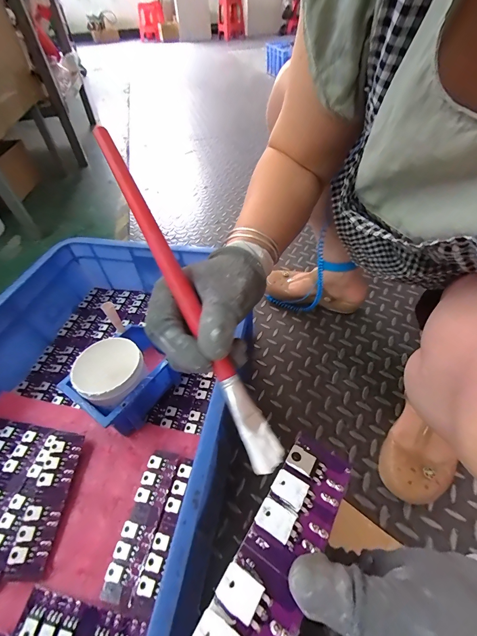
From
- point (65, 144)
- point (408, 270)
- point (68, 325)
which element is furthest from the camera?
point (65, 144)

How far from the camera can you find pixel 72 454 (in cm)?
40.3

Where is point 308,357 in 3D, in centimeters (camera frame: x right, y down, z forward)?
(15.1, 8.6, 60.8)

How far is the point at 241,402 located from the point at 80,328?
0.520 m

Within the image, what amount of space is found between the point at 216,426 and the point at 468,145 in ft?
1.020

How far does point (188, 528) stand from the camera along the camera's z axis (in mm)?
259

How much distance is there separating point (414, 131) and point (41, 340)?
2.098 feet

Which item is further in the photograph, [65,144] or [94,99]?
[94,99]

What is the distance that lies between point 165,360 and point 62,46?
1.791 meters

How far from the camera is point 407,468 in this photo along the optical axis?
41.6 centimetres

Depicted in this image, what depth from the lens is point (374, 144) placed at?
0.667 ft

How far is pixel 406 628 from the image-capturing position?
128 millimetres

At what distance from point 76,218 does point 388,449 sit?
3.891ft

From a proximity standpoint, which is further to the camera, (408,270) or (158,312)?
(408,270)

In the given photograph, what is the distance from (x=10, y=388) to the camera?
19.38 inches

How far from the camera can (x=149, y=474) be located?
0.386 meters

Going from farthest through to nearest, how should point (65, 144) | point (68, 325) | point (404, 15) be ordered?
point (65, 144) > point (68, 325) > point (404, 15)

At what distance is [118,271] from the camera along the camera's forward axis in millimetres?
628

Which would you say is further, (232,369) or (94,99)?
(94,99)

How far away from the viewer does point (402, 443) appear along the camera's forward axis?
0.437m

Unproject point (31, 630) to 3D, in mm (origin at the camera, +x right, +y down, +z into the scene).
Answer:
(-215, 325, 294)

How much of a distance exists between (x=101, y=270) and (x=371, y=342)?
626 mm

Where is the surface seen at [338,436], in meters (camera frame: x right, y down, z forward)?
(0.177, 0.210, 0.499)
